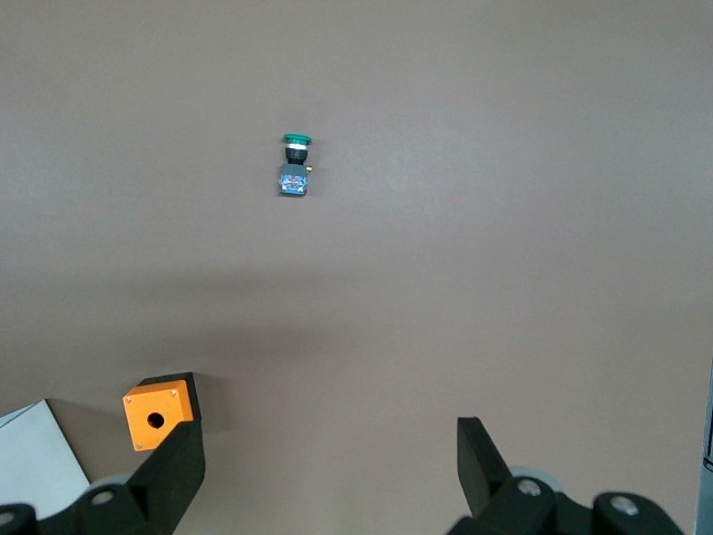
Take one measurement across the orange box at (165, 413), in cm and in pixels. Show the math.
Actual size ≈ 8.1 cm
Opposite edges: (127, 421), (191, 408)
Apparent size = √((191 - 127)² + (421 - 408)²) = 65 px
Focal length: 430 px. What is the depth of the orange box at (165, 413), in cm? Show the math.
Depth = focal length · actual size / apparent size = 430 · 8.1 / 65 = 53.6 cm
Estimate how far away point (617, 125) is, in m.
0.606
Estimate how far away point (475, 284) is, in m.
0.627
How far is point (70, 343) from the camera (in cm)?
60.6
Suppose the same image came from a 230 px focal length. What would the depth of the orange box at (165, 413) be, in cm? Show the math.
Depth = focal length · actual size / apparent size = 230 · 8.1 / 65 = 28.7 cm
